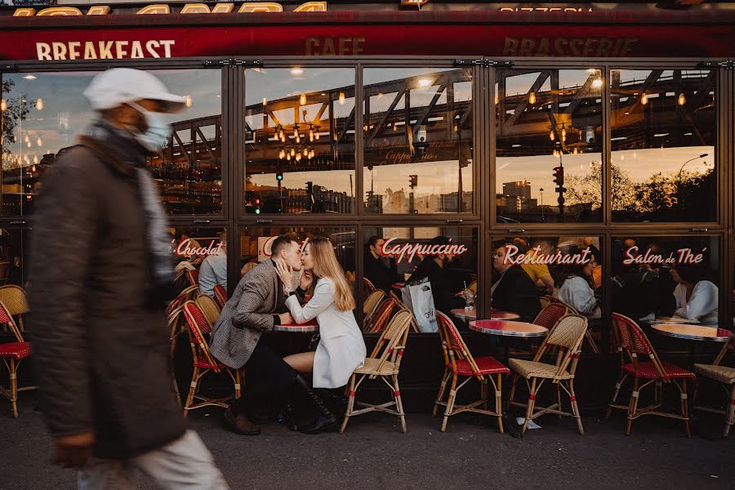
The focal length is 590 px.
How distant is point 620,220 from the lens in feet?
20.9

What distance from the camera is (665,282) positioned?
6418 millimetres

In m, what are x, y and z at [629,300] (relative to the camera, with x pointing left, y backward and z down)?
(-2.82, -6.39, 0.59)

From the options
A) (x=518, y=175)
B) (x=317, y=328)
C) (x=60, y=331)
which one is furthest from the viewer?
(x=518, y=175)

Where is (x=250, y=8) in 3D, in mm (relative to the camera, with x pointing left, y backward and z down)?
(1451, -7336, -2927)

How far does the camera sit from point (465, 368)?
5.48m

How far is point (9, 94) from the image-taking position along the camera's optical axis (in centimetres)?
655

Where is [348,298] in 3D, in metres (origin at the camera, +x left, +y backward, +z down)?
(0.18, -5.41, 0.49)

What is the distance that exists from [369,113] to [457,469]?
12.1 ft

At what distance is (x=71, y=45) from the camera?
6.49 meters

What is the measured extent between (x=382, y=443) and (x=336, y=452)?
0.44 m

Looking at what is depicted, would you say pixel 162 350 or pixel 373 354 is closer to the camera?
pixel 162 350

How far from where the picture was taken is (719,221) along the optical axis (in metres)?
6.33

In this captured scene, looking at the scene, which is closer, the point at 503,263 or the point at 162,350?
the point at 162,350

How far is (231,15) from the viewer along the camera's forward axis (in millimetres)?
6133

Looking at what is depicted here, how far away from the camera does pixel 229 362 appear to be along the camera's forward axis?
5324 mm

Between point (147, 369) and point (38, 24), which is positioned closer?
point (147, 369)

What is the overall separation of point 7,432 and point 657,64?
23.8 feet

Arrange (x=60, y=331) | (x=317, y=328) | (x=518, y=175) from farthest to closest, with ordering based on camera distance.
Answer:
(x=518, y=175) → (x=317, y=328) → (x=60, y=331)

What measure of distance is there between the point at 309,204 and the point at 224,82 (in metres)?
1.56

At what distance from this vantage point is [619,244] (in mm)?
6352

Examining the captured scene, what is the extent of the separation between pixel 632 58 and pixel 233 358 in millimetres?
5114

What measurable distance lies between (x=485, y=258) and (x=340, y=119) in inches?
85.8
